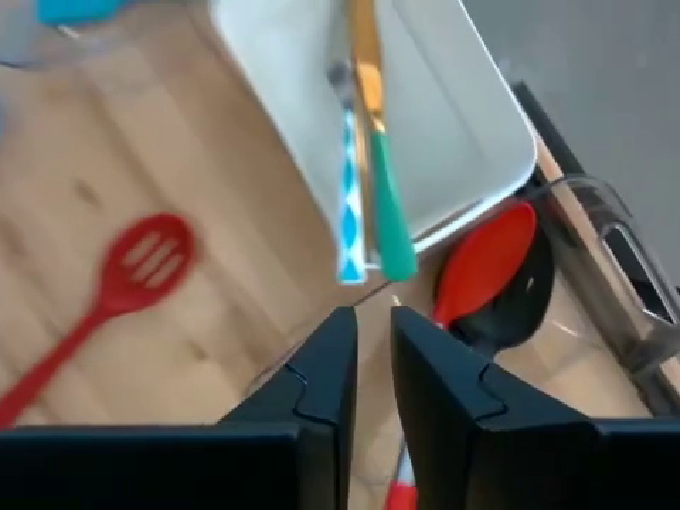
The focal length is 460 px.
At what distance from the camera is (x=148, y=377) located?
13.99 inches

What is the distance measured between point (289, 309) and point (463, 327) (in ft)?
0.434

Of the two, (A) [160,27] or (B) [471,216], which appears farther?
(A) [160,27]

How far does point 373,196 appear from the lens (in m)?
0.286

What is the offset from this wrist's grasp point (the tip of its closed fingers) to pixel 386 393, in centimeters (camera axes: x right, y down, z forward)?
(2.7, 9.2, 25.9)

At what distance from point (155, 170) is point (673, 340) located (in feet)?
1.340

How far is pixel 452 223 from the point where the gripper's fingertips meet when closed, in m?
0.195

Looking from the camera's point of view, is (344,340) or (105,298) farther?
(105,298)

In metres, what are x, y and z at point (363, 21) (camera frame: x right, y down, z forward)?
(0.017, -0.168, 0.332)

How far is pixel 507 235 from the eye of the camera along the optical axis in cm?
33.7

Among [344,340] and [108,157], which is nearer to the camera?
[344,340]

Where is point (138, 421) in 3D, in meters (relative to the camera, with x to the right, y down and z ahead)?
(-0.157, 0.129, 0.357)

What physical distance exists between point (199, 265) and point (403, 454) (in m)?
0.199

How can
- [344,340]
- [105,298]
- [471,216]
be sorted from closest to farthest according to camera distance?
[344,340], [471,216], [105,298]

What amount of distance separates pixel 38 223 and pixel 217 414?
0.652 ft

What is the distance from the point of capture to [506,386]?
6.9cm

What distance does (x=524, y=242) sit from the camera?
34.5cm

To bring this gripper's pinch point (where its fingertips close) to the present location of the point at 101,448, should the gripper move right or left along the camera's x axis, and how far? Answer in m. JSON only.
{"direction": "left", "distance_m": 0.028}

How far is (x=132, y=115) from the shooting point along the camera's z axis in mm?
345

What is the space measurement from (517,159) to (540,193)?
0.063 metres

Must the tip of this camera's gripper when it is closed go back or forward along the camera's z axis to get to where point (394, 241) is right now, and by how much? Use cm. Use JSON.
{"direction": "forward", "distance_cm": 16.5}

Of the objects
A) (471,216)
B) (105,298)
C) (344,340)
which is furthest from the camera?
(105,298)

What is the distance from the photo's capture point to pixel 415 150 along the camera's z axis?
1.154 feet

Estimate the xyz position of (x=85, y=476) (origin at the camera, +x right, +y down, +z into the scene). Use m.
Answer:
(-0.020, 0.017, 0.035)

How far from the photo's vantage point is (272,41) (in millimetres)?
343

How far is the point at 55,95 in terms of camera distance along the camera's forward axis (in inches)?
13.39

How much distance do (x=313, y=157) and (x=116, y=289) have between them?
0.576 ft
